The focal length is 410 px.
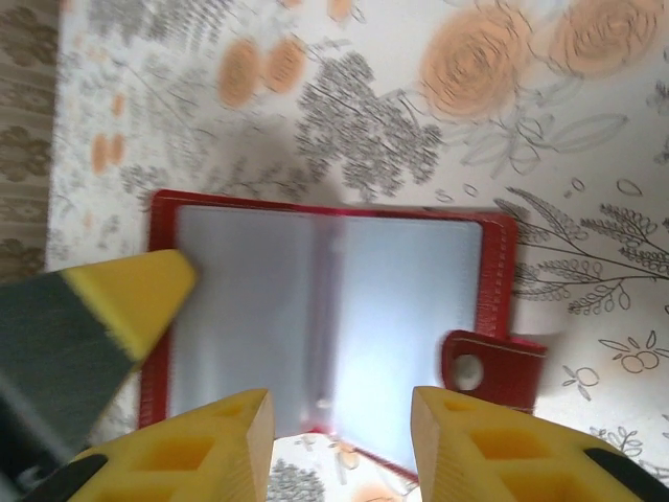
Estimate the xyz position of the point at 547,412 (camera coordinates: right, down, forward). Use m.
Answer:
(0.068, 0.052, 0.131)

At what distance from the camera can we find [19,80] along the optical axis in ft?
1.627

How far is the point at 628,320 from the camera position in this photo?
11.7 centimetres

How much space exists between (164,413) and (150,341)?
0.135 feet

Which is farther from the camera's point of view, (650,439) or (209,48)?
(209,48)

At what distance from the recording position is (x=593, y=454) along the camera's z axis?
0.061 metres

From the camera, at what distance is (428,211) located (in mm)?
159

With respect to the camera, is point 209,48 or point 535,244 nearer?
point 535,244

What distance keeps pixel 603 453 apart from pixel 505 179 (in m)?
0.098

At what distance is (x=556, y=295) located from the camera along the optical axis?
130 mm

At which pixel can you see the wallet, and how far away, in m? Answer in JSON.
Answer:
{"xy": [335, 293], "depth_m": 0.179}

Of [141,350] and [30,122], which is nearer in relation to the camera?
[141,350]

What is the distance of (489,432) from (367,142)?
134mm

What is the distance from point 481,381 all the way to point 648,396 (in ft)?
0.150

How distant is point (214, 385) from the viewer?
15.8 cm

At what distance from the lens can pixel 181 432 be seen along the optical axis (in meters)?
0.071

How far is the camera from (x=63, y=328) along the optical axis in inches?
4.70

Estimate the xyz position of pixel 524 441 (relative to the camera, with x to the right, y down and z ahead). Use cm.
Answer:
(3.2, 3.3, 7.0)
